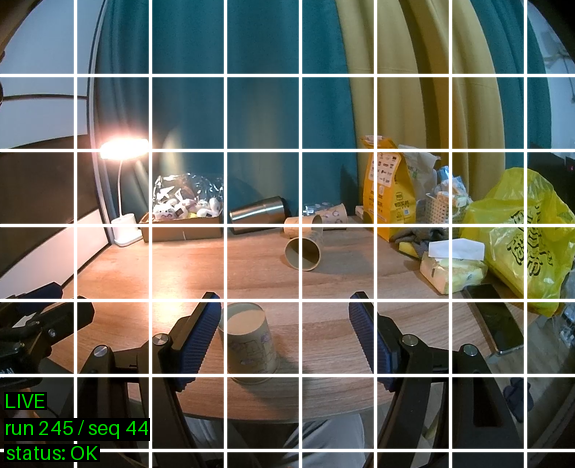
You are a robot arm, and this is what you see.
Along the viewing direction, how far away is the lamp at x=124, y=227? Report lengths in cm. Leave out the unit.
58
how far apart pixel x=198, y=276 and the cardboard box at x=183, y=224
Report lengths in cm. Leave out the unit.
22
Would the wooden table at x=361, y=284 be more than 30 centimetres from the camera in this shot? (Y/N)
Y
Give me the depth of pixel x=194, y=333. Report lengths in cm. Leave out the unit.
8
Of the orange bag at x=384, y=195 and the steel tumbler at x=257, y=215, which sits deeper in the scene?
steel tumbler
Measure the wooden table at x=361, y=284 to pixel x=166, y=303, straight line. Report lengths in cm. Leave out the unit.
36
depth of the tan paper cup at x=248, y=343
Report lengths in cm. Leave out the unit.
20
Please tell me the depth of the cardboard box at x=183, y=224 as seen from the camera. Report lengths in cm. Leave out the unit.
58
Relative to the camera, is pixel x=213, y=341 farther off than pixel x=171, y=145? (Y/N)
N
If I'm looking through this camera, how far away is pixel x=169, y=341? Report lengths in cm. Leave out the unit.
7
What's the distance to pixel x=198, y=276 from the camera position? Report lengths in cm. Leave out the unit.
44
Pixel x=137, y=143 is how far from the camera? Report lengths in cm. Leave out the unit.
51
